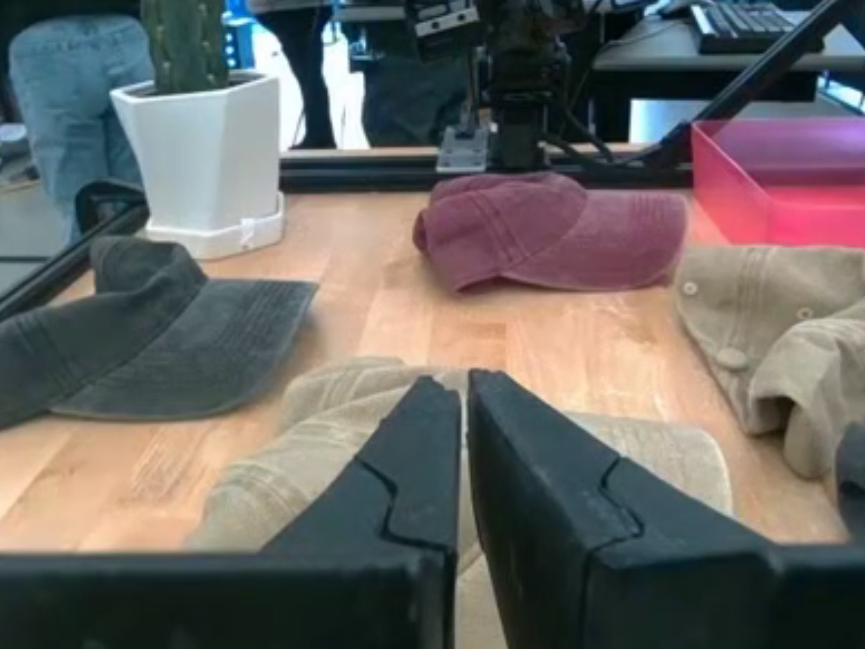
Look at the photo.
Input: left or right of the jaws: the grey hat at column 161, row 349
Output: I'm going with left.
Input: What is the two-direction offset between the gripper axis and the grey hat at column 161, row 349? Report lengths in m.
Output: The gripper should go 0.146 meters left and 0.140 meters down.
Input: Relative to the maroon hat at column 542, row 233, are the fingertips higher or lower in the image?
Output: The fingertips are lower in the image.
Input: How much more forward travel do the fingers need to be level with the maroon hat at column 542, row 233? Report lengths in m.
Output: It's 0.419 meters.
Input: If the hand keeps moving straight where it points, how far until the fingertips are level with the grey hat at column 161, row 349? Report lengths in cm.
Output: 29.2 centimeters along the approach axis.
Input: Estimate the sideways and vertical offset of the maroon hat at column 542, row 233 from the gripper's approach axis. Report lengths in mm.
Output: It's 104 millimeters right and 107 millimeters down.
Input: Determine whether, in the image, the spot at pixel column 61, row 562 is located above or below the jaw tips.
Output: The spot at pixel column 61, row 562 appears below the jaw tips in the image.
